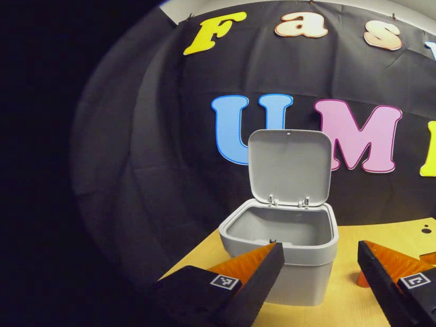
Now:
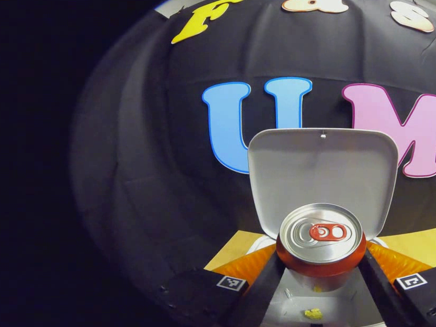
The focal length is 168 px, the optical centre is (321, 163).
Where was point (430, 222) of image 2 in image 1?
[395, 214]
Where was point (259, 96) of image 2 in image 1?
[254, 107]
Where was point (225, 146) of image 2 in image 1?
[227, 146]
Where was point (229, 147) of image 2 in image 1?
[231, 146]
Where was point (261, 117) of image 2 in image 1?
[255, 123]
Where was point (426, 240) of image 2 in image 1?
[390, 229]
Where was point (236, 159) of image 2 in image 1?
[237, 157]
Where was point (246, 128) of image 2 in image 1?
[244, 131]
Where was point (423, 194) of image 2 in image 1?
[383, 187]
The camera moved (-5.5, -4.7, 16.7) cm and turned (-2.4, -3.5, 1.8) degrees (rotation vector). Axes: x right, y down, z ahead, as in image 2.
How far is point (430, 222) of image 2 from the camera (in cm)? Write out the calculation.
Match in image 1: (395, 214)
Lens distortion: too large to triangulate
Estimated depth: about 59.3 cm
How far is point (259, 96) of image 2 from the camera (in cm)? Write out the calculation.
Match in image 1: (254, 107)
Lens distortion: too large to triangulate
Estimated depth: about 41.6 cm
